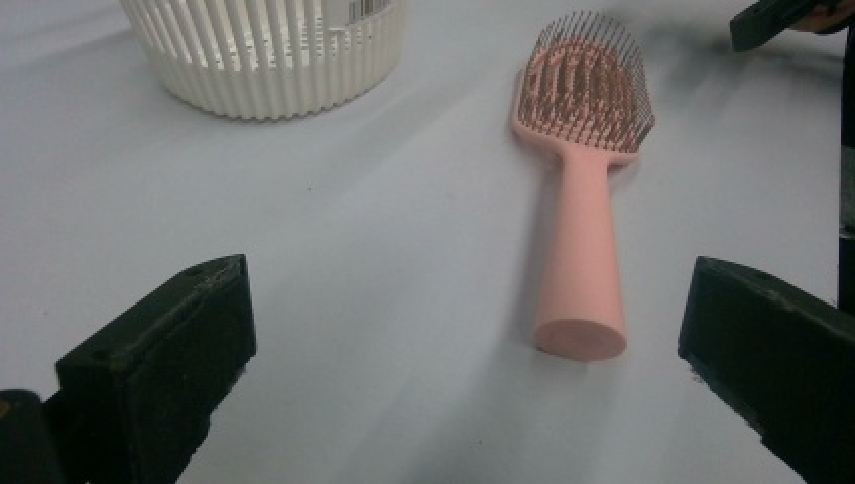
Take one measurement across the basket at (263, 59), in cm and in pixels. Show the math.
Physical size: about 12.9 cm
Edge pixels: (150, 59), (396, 59)
Size in pixels = 396 - 150 = 246 px
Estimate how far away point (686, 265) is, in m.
0.203
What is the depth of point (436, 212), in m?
0.207
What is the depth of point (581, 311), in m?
0.144
